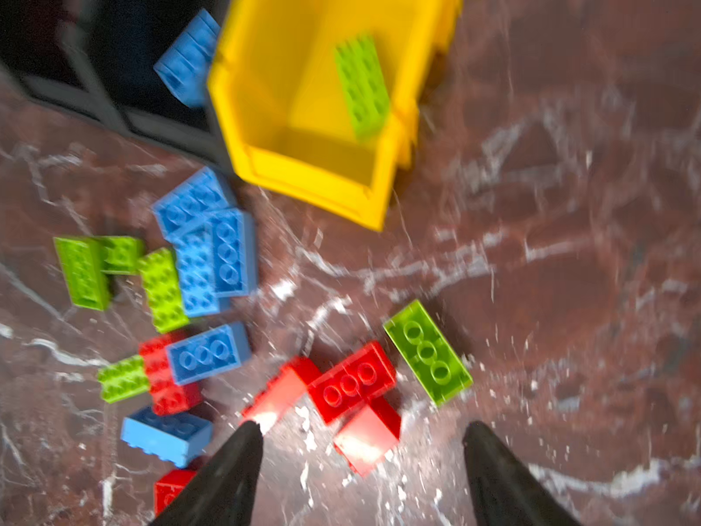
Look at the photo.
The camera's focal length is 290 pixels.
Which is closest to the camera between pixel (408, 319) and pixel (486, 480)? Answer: The nearer one is pixel (486, 480).
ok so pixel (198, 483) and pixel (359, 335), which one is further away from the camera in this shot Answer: Pixel (359, 335) is more distant.
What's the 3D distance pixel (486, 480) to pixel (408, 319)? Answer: Around 143 mm.
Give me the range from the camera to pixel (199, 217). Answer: Somewhere near 257 mm.
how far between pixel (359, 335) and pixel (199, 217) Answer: 165 mm
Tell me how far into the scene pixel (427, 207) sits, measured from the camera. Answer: The depth is 234 mm.
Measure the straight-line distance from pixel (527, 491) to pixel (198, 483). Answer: I'd say 74 mm.
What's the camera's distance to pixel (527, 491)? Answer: 63 mm or so.
